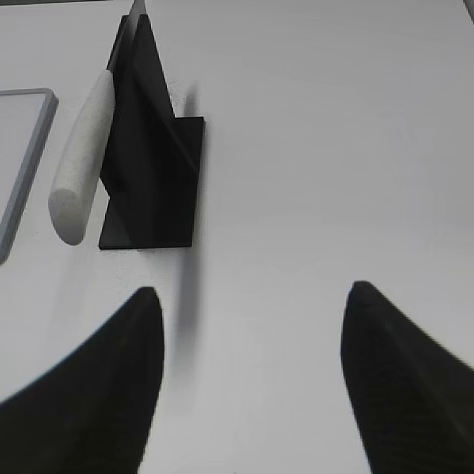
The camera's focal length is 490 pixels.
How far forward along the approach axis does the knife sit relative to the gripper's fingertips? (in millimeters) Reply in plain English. That'd be 146mm.
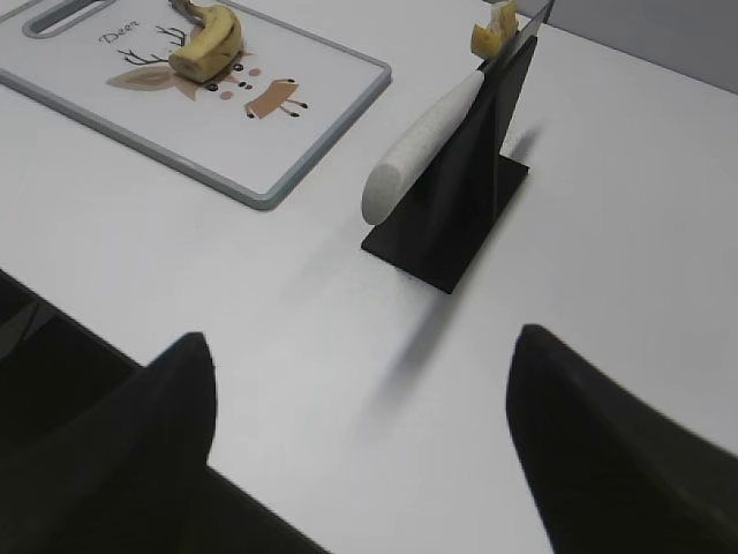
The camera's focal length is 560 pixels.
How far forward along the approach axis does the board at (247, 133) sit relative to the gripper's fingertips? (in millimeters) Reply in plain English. That'd be 387mm.
